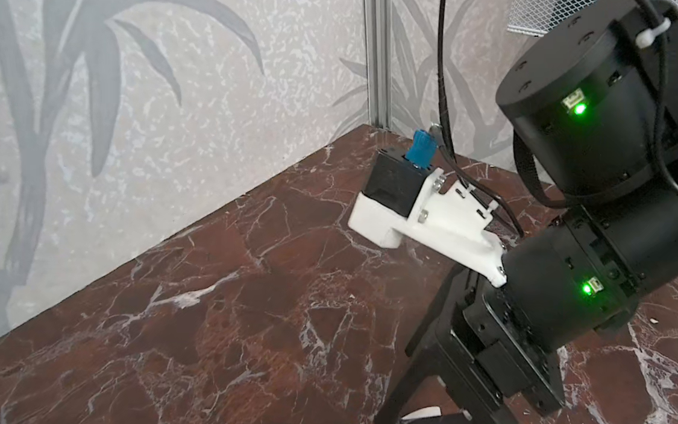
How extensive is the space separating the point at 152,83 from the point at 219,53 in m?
0.091

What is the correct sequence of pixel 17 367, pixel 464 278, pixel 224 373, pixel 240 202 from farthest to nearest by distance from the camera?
pixel 240 202, pixel 17 367, pixel 224 373, pixel 464 278

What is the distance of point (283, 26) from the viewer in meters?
0.622

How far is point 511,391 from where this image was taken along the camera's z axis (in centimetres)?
17.8

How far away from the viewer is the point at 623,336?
0.353 m

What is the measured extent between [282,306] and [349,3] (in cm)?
49.8

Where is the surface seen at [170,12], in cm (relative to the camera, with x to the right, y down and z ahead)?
(-17.5, -20.2, 50.6)

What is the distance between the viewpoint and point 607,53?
137 millimetres

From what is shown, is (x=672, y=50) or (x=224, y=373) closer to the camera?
(x=672, y=50)

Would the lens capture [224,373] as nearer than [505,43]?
Yes

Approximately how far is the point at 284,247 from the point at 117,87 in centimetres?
22.9

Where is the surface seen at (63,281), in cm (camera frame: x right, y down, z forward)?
(-27.9, 7.1, 49.4)

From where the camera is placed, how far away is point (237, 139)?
0.613 m

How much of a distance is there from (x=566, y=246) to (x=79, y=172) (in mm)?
478

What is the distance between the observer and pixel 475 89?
0.685 meters

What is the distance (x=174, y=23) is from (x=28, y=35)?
13.3 cm

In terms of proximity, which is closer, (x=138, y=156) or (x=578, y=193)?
(x=578, y=193)

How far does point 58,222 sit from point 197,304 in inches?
6.23

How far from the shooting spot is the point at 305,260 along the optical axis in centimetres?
49.2

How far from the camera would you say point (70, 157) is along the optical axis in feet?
1.552

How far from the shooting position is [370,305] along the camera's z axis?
42.5 cm

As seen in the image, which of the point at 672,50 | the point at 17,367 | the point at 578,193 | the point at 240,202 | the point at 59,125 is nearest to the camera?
the point at 672,50

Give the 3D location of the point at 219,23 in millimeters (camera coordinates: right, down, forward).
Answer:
(-137, -214, 552)
